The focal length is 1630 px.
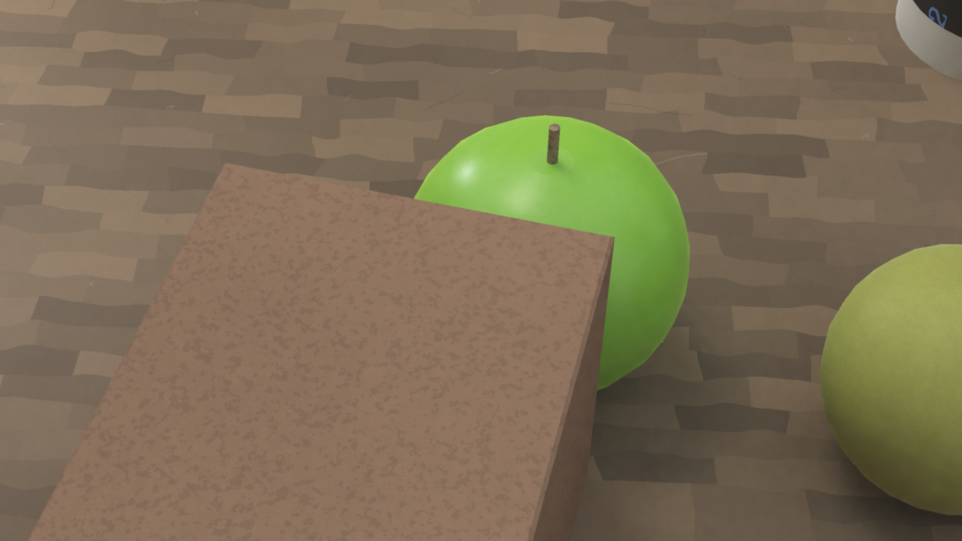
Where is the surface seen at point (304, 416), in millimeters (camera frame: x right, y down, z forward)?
(-32, 26, 295)

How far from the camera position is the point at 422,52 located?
492 mm

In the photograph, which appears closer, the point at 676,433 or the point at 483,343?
the point at 483,343

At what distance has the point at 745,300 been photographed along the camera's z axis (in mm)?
426

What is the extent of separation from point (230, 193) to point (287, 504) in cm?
7.8

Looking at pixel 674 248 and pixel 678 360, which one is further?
pixel 678 360

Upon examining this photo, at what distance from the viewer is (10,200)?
17.54 inches

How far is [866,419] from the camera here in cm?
35.6

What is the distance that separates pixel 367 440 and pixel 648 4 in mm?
257

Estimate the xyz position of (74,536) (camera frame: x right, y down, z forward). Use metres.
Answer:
(-0.069, 0.045, 0.276)

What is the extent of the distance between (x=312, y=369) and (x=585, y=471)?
10.0cm

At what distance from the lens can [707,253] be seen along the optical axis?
1.435 ft

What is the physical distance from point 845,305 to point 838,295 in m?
0.06

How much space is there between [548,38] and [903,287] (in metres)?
0.17

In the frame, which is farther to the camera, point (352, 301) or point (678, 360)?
point (678, 360)

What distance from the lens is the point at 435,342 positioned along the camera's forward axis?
307 millimetres

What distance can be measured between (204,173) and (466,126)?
76 mm

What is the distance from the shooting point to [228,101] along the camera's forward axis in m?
0.47

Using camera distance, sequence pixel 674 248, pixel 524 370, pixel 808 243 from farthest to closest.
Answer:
1. pixel 808 243
2. pixel 674 248
3. pixel 524 370

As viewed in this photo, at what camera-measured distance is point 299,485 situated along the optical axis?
284mm

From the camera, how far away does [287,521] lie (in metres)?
0.28

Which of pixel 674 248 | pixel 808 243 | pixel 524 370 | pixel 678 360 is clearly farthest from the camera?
pixel 808 243

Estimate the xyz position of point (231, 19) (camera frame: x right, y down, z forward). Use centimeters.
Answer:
(-7.6, -7.7, 50.1)
